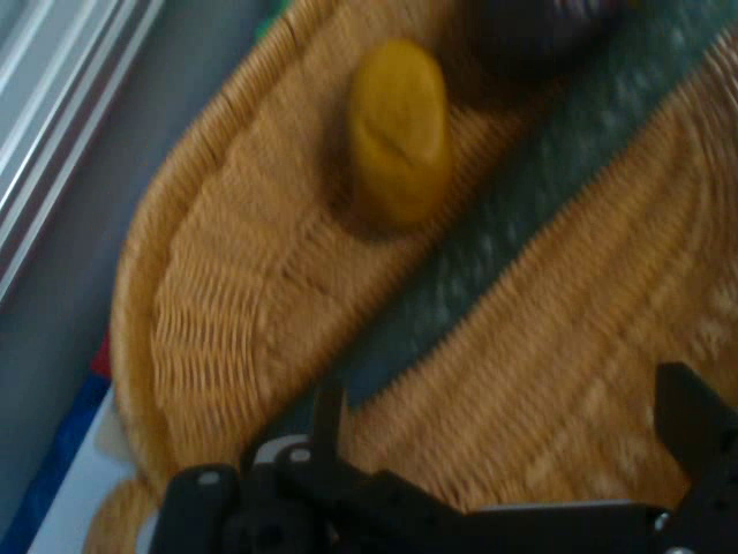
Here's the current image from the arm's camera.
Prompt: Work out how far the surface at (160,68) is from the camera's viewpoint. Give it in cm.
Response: 61.9 cm

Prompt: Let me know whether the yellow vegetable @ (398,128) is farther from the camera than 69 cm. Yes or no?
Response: No

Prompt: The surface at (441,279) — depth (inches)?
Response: 12.6 in

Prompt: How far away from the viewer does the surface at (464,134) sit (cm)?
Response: 37.5 cm

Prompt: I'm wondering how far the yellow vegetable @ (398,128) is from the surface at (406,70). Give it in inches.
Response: 1.1 in

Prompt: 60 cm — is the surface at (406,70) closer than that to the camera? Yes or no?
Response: Yes

